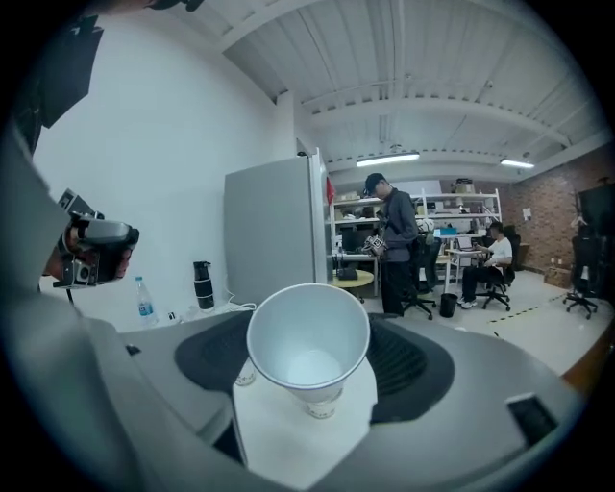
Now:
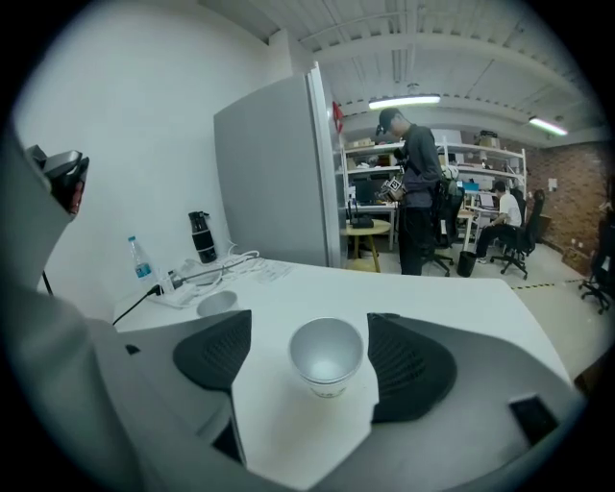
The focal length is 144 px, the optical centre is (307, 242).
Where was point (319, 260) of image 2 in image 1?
hidden
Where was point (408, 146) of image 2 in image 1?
[389, 208]
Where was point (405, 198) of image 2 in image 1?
[386, 253]
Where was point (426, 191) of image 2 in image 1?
[404, 248]
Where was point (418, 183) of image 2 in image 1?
[397, 241]
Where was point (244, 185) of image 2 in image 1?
[247, 245]
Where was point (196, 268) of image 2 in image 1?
[197, 314]
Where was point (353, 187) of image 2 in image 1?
[339, 236]
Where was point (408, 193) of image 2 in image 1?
[389, 250]
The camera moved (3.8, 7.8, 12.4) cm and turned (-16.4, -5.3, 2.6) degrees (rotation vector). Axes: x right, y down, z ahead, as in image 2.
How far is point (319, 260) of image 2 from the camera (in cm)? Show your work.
Same point in image 1: hidden, so can't triangulate
Depth ≈ 59.9 cm
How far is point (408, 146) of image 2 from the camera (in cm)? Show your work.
Same point in image 1: (389, 208)
Lens distortion: too large to triangulate
Depth ≈ 77.2 cm
